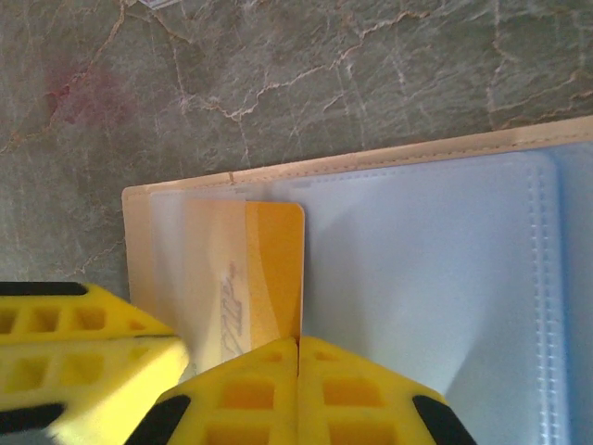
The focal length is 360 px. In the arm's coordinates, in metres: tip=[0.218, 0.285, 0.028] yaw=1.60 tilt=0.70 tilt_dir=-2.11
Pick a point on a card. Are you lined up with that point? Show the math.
Card: at (274, 263)
Where the gripper would land if it went straight down: (318, 344)
Error right in the image ≈ -0.012 m
Error up in the image ≈ 0.021 m
Image right, in the arm's axes = (cos(yaw), sin(yaw)) = (cos(1.60), sin(1.60)) = (-0.029, 1.000)
Image up, in the arm's axes = (-sin(yaw), cos(yaw)) = (-1.000, -0.029)
Move = error right × image right + error up × image up = -0.012 × (-0.029, 1.000) + 0.021 × (-1.000, -0.029) = (-0.021, -0.013) m
Goal = tip + move = (0.218, 0.285) + (-0.021, -0.013) = (0.197, 0.272) m
Distance to move = √((-0.021)² + (-0.013)²) = 0.025 m
Lined up (within 0.02 m)? 0.025 ≥ 0.02, so no
